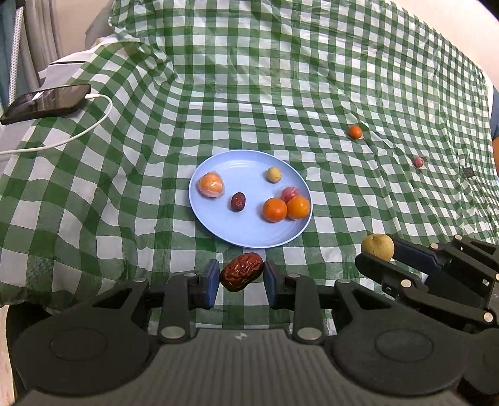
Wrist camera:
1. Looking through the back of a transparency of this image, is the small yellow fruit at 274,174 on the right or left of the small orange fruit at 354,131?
right
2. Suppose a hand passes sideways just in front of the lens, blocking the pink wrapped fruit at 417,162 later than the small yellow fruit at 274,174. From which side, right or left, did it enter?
left
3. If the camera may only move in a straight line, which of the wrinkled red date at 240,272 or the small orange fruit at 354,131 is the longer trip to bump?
the small orange fruit
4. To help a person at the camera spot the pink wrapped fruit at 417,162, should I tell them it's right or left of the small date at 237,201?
right
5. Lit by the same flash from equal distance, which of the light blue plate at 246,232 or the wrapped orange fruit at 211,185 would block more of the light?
the light blue plate
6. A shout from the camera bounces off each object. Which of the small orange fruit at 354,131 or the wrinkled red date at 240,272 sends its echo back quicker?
the wrinkled red date
